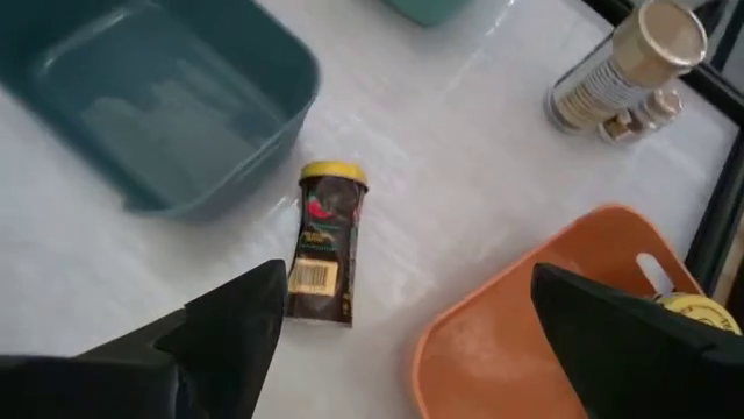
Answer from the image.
is it lined up with the yellow-lidded jar within 3 cm or not
nope
Project the fingertip-to-yellow-lidded jar vector onto the approach axis: how long is it?
12.3 cm
